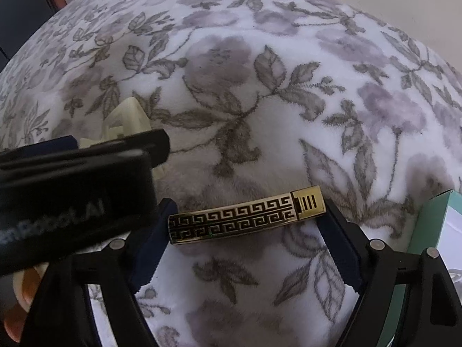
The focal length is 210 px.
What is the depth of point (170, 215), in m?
0.10
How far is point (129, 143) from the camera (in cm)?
8.1
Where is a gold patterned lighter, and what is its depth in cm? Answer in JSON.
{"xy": [248, 219], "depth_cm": 9.7}
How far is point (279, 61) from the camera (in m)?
0.17
